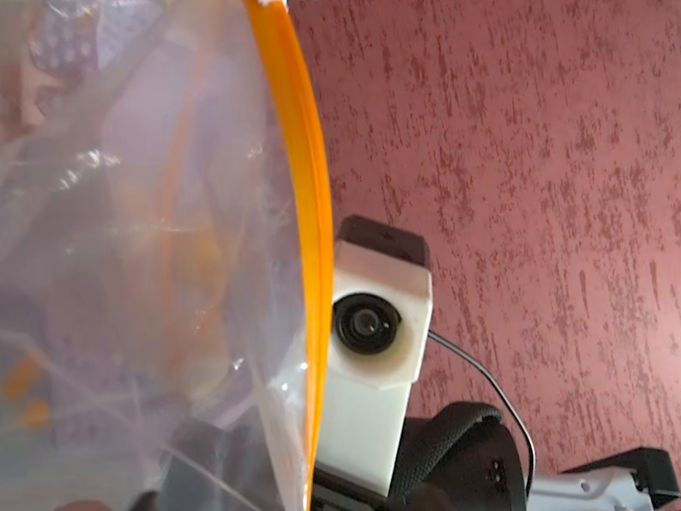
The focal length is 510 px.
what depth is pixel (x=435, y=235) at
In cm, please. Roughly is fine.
82
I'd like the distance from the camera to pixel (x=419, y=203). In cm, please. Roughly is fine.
82
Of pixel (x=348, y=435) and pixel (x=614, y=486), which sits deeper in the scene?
pixel (x=614, y=486)
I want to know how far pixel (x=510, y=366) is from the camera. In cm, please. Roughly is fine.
82
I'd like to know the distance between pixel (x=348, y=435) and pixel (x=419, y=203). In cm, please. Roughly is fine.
67
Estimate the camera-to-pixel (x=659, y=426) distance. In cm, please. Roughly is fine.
79
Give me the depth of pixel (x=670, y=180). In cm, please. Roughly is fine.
74
